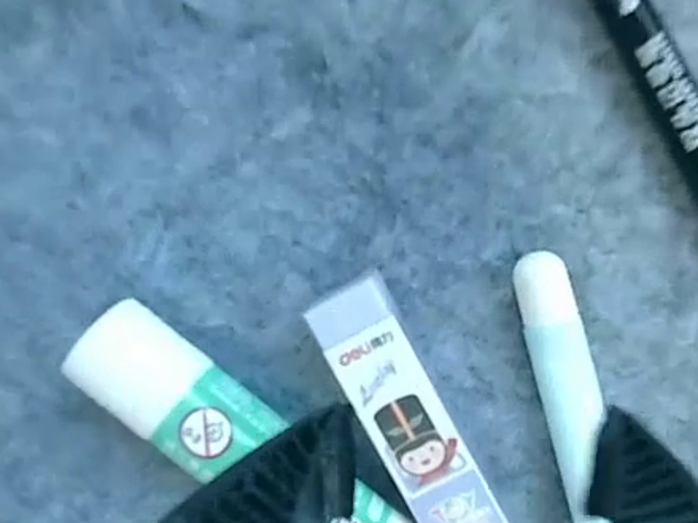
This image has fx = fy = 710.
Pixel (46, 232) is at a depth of 15.5 cm.
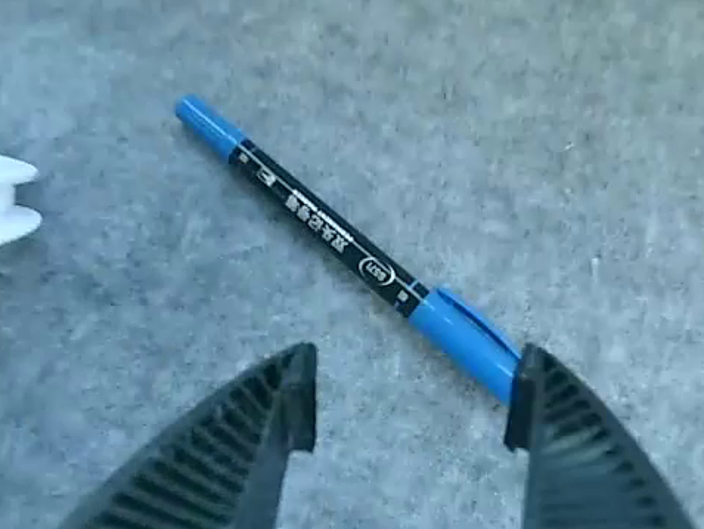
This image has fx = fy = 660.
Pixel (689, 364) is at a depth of 20.1 cm.
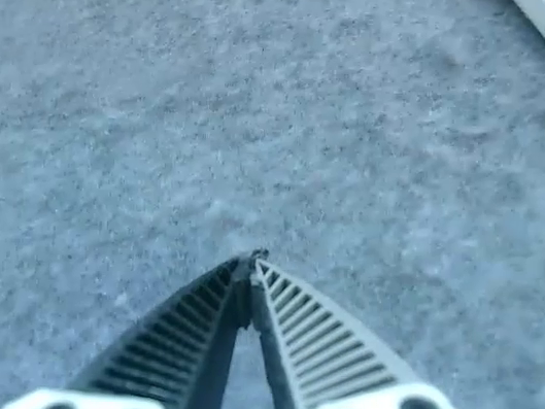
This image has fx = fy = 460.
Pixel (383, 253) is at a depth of 16.2 cm.
